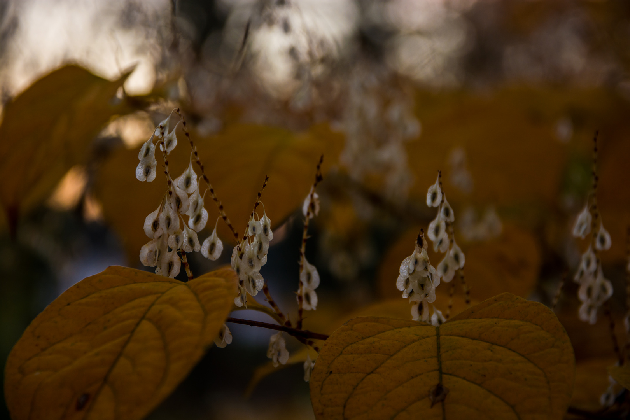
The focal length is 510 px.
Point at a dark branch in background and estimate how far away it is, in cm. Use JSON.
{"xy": [281, 329], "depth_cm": 14.2}
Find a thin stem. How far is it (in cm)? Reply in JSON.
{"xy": [305, 238], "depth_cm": 15.2}
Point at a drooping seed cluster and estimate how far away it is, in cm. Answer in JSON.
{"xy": [591, 258], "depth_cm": 16.2}
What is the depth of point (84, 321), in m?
0.136
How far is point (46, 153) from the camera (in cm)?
20.0
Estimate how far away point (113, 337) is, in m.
0.131
